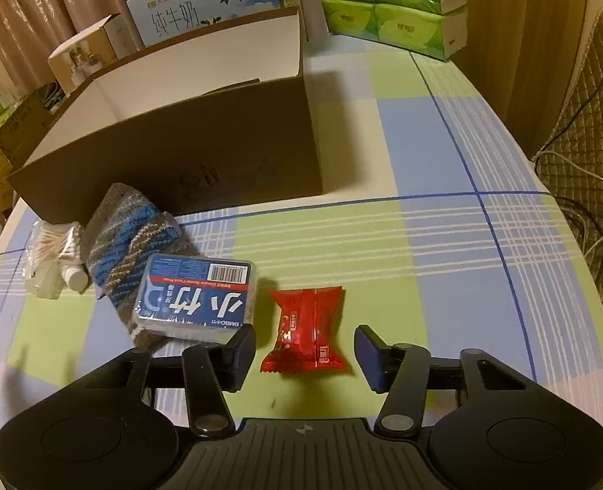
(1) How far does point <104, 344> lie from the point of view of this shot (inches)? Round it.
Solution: I'd say 9 in.
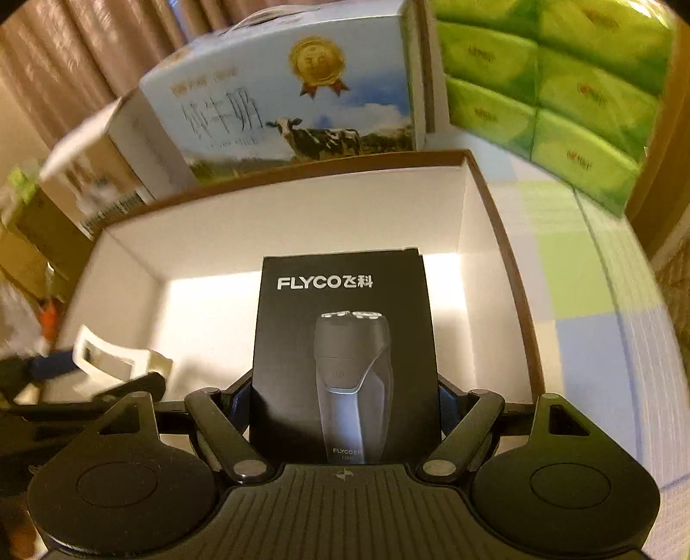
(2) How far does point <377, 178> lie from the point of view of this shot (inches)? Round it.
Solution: I'd say 9 in.
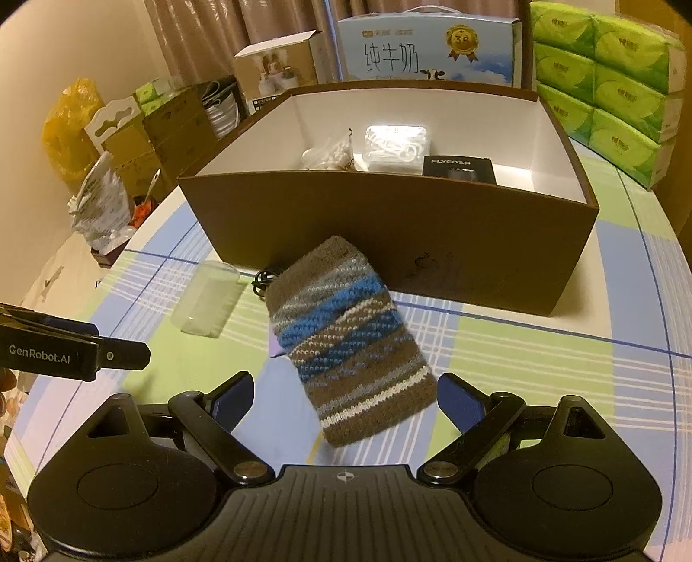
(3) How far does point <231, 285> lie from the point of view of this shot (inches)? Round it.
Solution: I'd say 13 in.
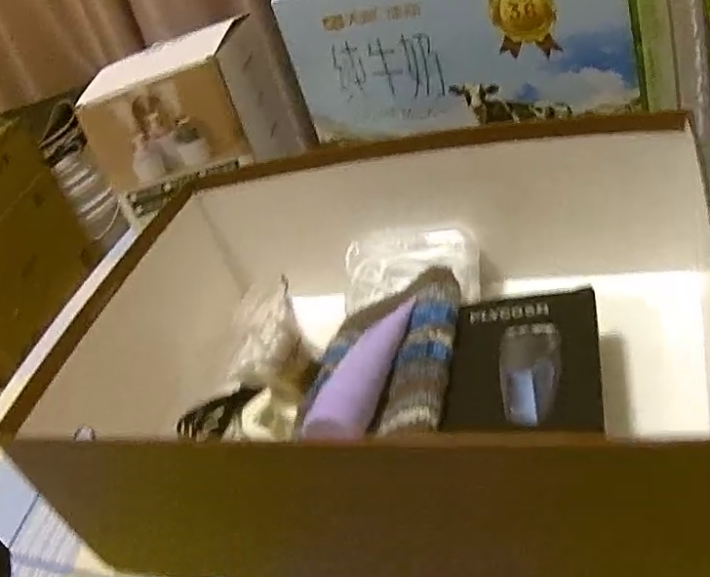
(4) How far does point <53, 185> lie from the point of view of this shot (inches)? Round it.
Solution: I'd say 56 in.
